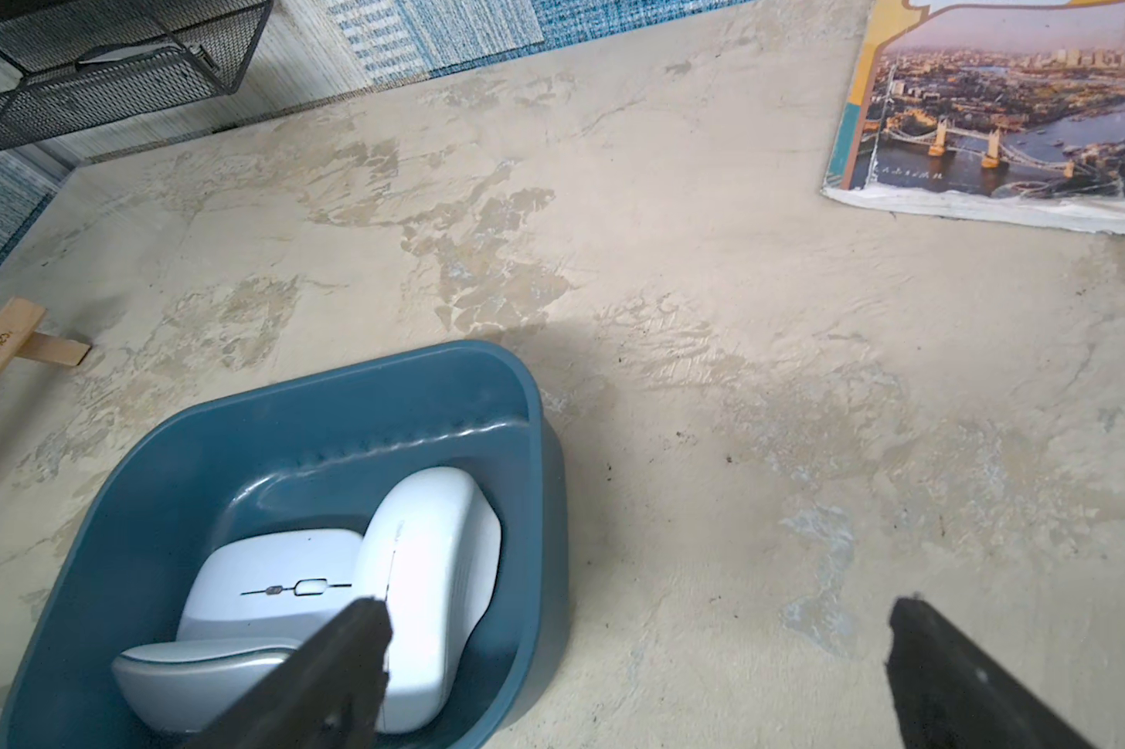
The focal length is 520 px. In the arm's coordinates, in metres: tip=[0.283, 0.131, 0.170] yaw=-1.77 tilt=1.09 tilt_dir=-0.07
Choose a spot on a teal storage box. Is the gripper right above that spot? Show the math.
Teal storage box: pixel (289, 455)
Going straight down, the gripper lands at: (731, 689)
Gap right in the picture ~ -0.258 m
Gap up in the picture ~ 0.113 m
Picture right, in the arm's axes = (cos(yaw), sin(yaw)) = (cos(-1.77), sin(-1.77)) = (-0.198, -0.980)
Picture up, in the arm's axes = (-sin(yaw), cos(yaw)) = (0.980, -0.198)
Move = gap right * picture right + gap up * picture up = -0.258 * (-0.198, -0.980) + 0.113 * (0.980, -0.198) = (0.162, 0.230) m
Target = tip + move = (0.283, 0.131) + (0.162, 0.230) = (0.445, 0.361) m
Length of the move = sqrt(0.162**2 + 0.230**2) = 0.281 m
Lined up (within 0.02 m)? 0.281 >= 0.02, so no
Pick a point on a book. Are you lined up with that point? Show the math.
Book: pixel (1026, 107)
Going straight down, the gripper lands at: (731, 689)
Gap right in the picture ~ 0.206 m
Gap up in the picture ~ 0.276 m
Picture right, in the arm's axes = (cos(yaw), sin(yaw)) = (cos(-1.77), sin(-1.77)) = (-0.198, -0.980)
Picture up, in the arm's axes = (-sin(yaw), cos(yaw)) = (0.980, -0.198)
Move = gap right * picture right + gap up * picture up = 0.206 * (-0.198, -0.980) + 0.276 * (0.980, -0.198) = (0.230, -0.257) m
Target = tip + move = (0.283, 0.131) + (0.230, -0.257) = (0.513, -0.126) m
Length of the move = sqrt(0.230**2 + (-0.257)**2) = 0.345 m
Lined up (within 0.02 m)? 0.345 >= 0.02, so no
